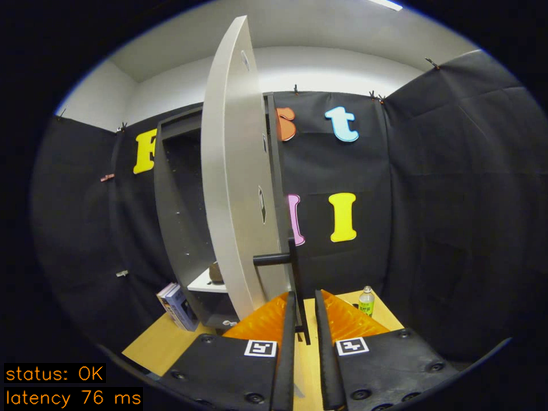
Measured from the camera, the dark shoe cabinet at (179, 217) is 600 mm away.
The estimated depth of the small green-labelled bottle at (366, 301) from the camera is 560 mm.
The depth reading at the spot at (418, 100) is 599 mm.
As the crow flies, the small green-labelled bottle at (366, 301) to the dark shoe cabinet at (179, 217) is 775 mm.
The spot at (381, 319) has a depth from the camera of 552 mm.
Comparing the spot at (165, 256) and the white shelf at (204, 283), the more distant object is the spot at (165, 256).
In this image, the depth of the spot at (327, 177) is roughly 996 mm.
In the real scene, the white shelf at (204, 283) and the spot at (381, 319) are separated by 731 mm, point to point.
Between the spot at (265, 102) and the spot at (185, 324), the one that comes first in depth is the spot at (265, 102).
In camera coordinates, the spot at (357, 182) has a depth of 994 mm.
